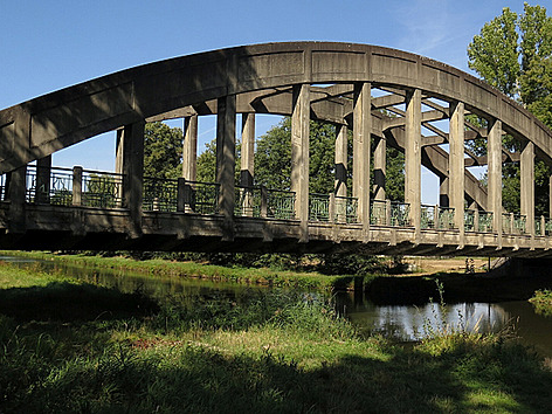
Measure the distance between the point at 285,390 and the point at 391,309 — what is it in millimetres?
16567

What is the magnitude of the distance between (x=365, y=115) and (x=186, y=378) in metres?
13.0

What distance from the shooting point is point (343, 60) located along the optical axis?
1790 cm

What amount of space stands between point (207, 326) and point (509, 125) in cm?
1715

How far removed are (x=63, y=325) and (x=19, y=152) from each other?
3769 millimetres

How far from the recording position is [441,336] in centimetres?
1248

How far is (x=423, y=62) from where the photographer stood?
20.0 meters

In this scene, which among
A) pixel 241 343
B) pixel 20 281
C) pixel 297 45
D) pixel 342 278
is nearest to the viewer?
pixel 241 343

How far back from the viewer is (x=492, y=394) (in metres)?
8.60

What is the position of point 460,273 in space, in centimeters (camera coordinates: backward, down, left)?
(-3366, 402, -1121)

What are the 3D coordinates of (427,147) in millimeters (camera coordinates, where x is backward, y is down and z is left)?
(-28217, -3012, -7723)

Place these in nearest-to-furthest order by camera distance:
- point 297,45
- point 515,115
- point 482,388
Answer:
point 482,388 → point 297,45 → point 515,115

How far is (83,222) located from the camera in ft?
40.3

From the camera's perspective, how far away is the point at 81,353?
8.40 metres

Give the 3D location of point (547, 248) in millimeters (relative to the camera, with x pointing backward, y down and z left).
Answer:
(-24041, 1806, -11834)

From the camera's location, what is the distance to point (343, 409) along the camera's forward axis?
704 centimetres

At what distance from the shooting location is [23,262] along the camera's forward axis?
3627 centimetres

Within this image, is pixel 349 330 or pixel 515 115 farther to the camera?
pixel 515 115

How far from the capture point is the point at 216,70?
15139mm

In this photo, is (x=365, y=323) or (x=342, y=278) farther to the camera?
(x=342, y=278)

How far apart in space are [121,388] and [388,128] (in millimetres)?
20526

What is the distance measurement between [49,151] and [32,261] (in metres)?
33.0

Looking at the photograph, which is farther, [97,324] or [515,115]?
[515,115]
